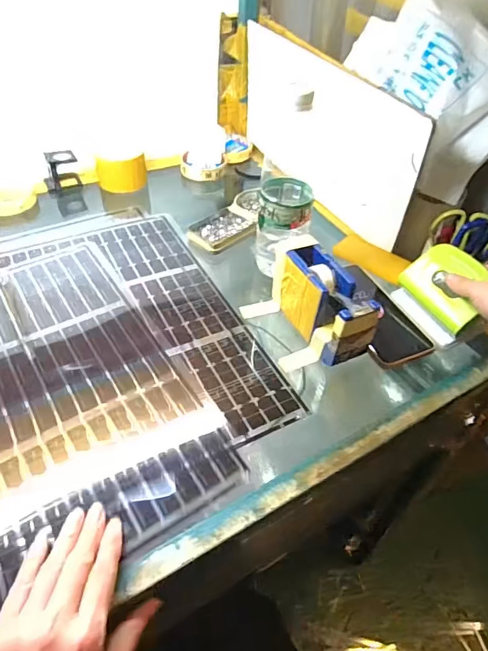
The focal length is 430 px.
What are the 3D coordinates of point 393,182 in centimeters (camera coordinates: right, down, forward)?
(19.7, -18.8, 56.9)

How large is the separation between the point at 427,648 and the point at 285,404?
91.9cm

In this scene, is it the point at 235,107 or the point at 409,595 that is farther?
the point at 409,595

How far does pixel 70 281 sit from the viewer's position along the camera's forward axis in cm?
54.2

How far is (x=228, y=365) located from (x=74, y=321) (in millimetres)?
186

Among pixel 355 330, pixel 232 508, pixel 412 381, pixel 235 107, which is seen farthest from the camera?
pixel 235 107

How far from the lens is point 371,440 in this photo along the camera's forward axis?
420 mm

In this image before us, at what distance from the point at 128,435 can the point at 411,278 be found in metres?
0.37

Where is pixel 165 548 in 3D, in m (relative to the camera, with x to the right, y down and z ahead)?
(-0.061, 0.175, 0.341)

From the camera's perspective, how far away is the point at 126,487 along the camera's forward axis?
1.199 ft

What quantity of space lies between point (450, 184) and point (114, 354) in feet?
1.54

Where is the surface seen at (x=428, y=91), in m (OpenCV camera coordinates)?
(0.226, -0.288, 0.530)

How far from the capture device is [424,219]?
60.0cm

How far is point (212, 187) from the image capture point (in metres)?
0.79

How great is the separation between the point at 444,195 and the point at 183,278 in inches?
14.23

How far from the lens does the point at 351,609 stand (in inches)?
40.11

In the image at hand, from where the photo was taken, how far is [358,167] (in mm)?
621

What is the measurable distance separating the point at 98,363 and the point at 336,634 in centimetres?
91.9

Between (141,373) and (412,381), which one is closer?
(141,373)

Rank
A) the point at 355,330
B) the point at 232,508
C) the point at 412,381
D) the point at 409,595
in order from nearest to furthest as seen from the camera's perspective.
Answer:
the point at 232,508
the point at 355,330
the point at 412,381
the point at 409,595

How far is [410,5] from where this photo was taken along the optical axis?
0.54m

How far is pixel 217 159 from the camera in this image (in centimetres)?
77.0

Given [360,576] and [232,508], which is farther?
[360,576]
